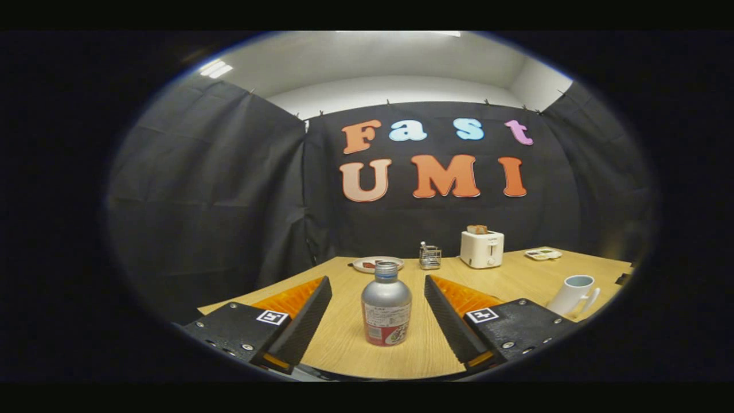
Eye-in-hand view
1. Determine whether point (x=278, y=112) or point (x=486, y=120) is closer to the camera.
A: point (x=278, y=112) B: point (x=486, y=120)
B
2. Checking: how far is point (x=453, y=318) from point (x=278, y=112)?
A: 29.4 inches B: 62.5 inches C: 6.5 inches D: 13.8 inches
B
3. how much behind point (x=371, y=323) is point (x=489, y=148)
A: 12.3 inches B: 17.4 inches C: 24.5 inches D: 34.6 inches
C
4. Can you measure point (x=486, y=120) to point (x=319, y=117)?
A: 49.9 inches B: 91.5 inches C: 167.8 inches D: 307.7 inches
A
5. From point (x=489, y=148), how far is point (x=371, y=323)?
A: 93.5 inches B: 44.7 inches C: 21.4 inches
B
